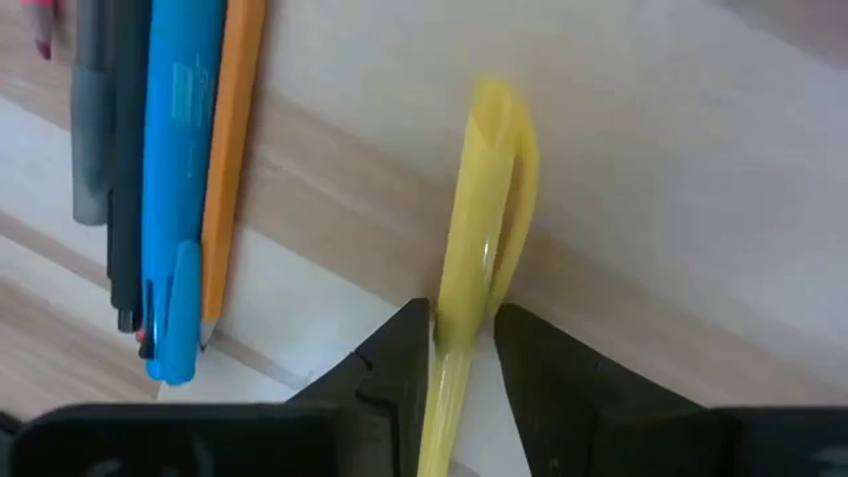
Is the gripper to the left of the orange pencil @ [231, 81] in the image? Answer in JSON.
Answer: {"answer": false}
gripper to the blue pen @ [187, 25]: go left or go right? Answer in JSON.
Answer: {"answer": "left"}
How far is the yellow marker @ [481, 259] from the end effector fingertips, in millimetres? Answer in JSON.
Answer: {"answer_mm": 20}
